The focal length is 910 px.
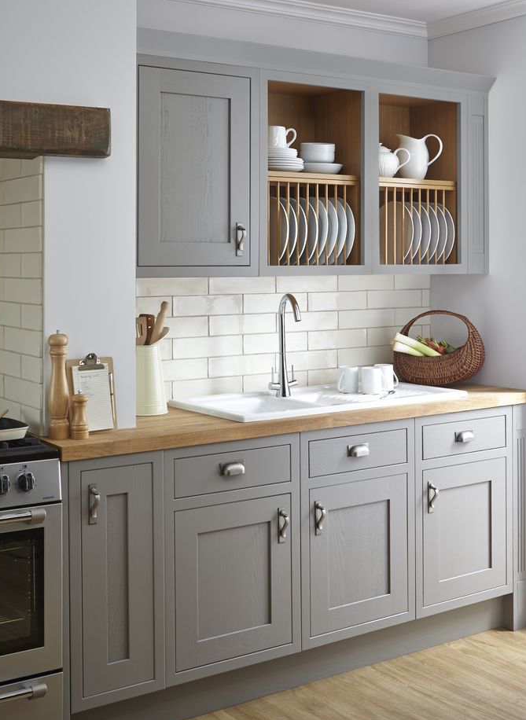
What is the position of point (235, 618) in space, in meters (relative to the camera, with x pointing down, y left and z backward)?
(0.89, 0.09, -3.11)

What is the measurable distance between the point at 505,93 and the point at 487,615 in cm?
228

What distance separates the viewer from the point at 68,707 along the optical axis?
109 inches

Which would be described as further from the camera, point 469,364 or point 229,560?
point 469,364

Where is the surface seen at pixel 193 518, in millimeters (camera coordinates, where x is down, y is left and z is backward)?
(521, 230, -2983)

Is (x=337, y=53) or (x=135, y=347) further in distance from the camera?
(x=337, y=53)

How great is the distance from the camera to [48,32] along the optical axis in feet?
9.22

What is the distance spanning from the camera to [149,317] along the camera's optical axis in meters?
3.47

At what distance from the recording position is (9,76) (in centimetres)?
274

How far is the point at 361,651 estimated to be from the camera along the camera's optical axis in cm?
353

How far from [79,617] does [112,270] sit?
3.60ft

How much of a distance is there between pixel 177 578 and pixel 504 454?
160 centimetres

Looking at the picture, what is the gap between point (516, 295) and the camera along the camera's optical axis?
3982mm

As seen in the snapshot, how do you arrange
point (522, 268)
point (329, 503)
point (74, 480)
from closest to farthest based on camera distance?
point (74, 480) → point (329, 503) → point (522, 268)

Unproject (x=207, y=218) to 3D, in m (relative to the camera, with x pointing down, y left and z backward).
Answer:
(-0.52, 0.20, -3.33)

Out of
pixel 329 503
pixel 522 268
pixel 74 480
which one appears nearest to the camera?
pixel 74 480

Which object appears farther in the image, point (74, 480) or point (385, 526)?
point (385, 526)

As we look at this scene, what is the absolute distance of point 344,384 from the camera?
152 inches

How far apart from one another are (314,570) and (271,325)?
1120 mm

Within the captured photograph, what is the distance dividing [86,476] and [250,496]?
24.2 inches

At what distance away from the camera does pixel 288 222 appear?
11.7 ft

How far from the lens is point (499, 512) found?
384 cm

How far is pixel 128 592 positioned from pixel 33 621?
0.33 metres
